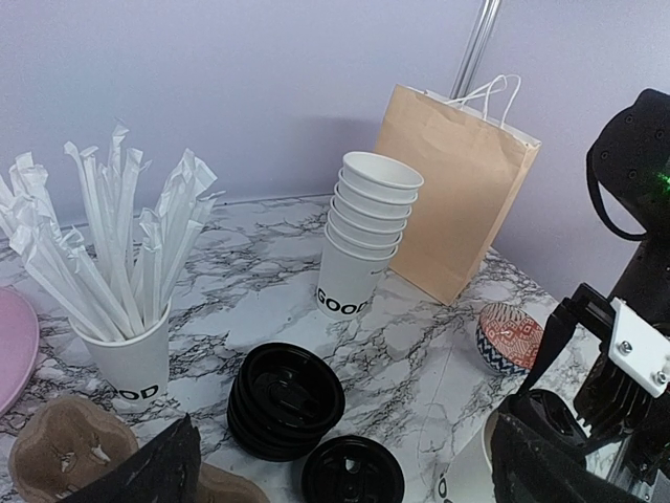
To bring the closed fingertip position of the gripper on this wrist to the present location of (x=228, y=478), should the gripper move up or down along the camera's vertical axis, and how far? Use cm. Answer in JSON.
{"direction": "down", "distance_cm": 10.8}

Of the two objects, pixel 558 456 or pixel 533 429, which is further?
pixel 533 429

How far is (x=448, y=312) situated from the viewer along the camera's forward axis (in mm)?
512

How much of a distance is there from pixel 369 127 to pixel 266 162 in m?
0.24

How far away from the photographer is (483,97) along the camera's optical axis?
0.76 m

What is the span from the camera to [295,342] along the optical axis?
15.76 inches

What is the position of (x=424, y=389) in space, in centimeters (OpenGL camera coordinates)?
(9.6, -15.2, -38.6)

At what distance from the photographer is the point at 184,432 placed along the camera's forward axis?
0.09 metres

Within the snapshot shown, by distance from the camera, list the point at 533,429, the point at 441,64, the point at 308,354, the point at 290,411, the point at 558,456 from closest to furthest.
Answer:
the point at 558,456, the point at 533,429, the point at 290,411, the point at 308,354, the point at 441,64

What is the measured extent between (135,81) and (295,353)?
1.450 feet

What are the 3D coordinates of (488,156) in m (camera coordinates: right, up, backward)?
(0.188, 0.130, -0.414)

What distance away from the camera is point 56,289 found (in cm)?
15.6

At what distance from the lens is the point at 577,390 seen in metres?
0.43

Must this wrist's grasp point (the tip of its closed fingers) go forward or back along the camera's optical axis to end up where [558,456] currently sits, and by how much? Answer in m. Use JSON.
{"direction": "back", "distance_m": 0.030}

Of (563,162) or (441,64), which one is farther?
(441,64)

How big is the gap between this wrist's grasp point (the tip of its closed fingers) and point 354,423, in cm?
26.3

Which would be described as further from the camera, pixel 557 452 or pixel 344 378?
pixel 344 378

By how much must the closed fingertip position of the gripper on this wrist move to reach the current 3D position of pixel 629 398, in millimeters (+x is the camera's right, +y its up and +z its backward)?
(127, -9, -19)

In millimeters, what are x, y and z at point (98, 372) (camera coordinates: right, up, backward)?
(-248, -116, -290)

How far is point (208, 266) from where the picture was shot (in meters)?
0.47

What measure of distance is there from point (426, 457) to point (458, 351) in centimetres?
17.2

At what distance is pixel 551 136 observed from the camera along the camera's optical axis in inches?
25.54

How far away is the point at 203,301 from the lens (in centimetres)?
41.3

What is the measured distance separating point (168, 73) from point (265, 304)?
0.37 m

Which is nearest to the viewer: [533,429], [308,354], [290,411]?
[533,429]

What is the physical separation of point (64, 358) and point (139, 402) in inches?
4.15

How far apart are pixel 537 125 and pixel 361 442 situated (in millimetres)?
731
